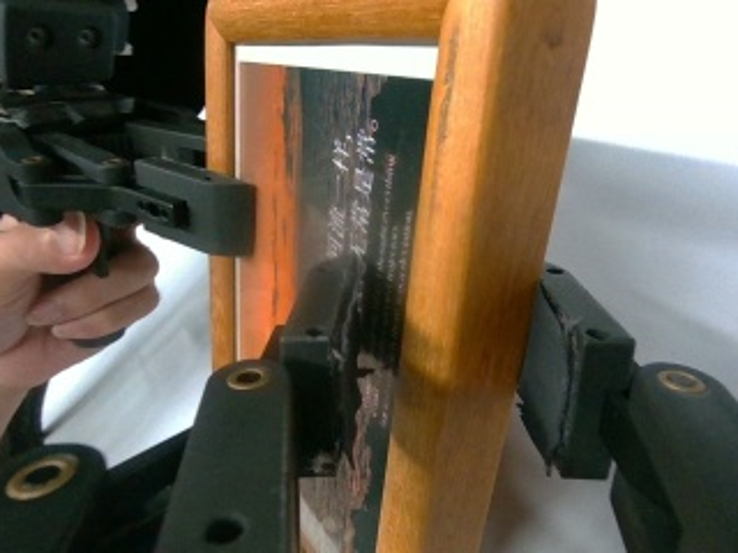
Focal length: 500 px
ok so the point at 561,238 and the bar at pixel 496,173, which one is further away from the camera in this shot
The point at 561,238.

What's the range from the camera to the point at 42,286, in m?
0.210 meters.

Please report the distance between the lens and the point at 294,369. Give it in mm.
73 millimeters.

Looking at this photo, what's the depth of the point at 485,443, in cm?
9.1 centimeters.

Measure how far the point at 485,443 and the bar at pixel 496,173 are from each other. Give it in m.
0.049 meters.

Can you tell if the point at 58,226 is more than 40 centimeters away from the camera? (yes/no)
No.

